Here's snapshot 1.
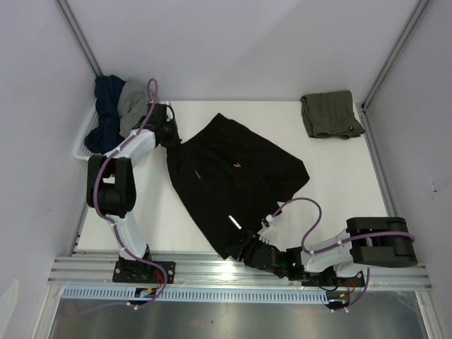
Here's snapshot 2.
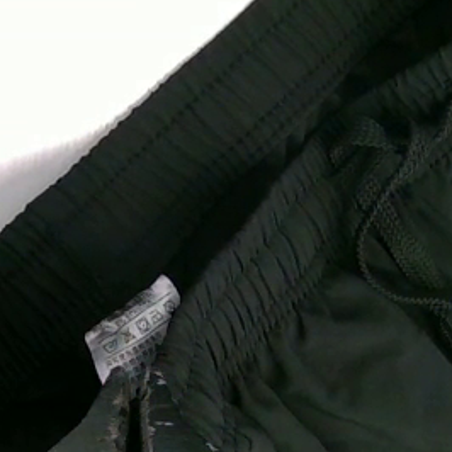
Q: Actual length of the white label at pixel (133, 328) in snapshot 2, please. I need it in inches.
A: 1.2
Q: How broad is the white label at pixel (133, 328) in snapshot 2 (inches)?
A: 0.5
